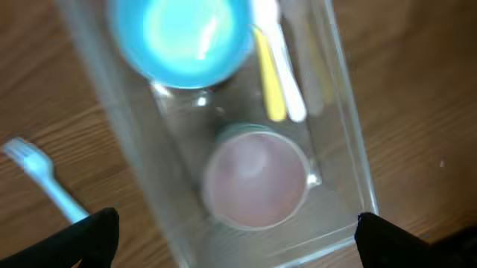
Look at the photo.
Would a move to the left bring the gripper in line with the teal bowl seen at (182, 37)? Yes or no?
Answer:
yes
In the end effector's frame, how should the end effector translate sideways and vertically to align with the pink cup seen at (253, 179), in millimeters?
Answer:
11 millimeters to the right; 39 millimeters down
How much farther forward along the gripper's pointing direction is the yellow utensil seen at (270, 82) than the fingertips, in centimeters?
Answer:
20.5 centimeters
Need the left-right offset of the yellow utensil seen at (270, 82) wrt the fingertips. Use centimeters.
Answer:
3.5 centimeters to the right
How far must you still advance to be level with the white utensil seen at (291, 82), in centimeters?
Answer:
20.6 centimeters
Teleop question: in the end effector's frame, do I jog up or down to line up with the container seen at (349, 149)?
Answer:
down
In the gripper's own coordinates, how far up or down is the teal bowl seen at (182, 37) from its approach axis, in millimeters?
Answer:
52 millimeters up
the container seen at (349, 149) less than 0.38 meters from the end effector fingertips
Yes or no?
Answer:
yes
